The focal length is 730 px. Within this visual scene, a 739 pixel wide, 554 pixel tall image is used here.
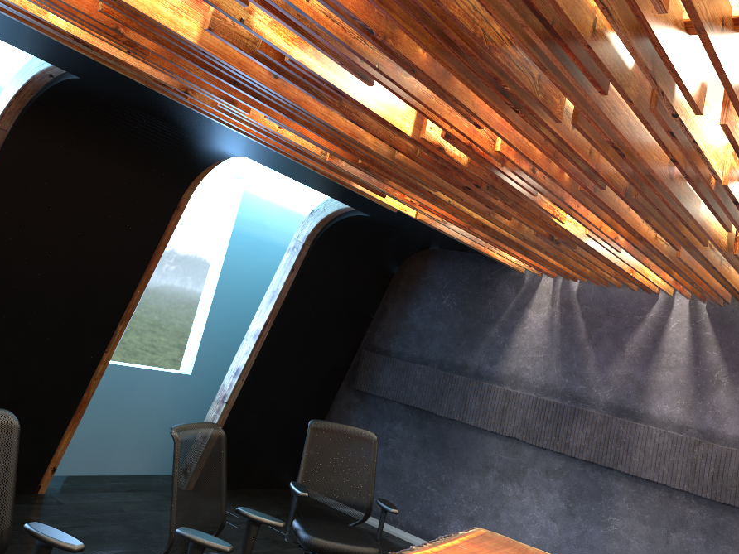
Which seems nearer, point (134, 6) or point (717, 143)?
point (134, 6)

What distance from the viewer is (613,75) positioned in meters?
2.37

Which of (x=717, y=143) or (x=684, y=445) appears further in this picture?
(x=684, y=445)

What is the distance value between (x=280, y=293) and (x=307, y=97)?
4.09m

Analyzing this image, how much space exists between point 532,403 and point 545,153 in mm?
4557

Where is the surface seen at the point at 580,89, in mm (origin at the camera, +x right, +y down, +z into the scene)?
(757, -670, 2542)

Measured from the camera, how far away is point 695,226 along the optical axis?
423 cm

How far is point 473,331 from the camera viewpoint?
8.01m

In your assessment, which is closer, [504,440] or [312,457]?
[312,457]

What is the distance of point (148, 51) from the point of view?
3.31 meters

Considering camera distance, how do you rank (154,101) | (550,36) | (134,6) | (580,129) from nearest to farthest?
(550,36) → (134,6) → (580,129) → (154,101)

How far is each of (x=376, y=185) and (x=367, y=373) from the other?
3.98m

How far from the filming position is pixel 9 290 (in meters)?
5.39

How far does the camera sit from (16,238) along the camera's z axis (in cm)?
525

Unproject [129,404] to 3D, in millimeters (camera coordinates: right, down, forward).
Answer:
(-2406, 1260, 7533)

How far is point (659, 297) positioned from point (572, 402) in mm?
1304

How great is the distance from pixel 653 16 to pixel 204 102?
2617 millimetres

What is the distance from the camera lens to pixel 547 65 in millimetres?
2445

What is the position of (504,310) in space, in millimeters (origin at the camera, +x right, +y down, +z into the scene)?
(1434, 348, 7842)

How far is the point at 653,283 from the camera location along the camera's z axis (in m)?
6.32

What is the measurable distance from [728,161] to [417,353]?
540 cm

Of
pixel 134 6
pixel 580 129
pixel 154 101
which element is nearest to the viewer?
pixel 134 6

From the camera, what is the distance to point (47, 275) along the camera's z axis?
18.2ft
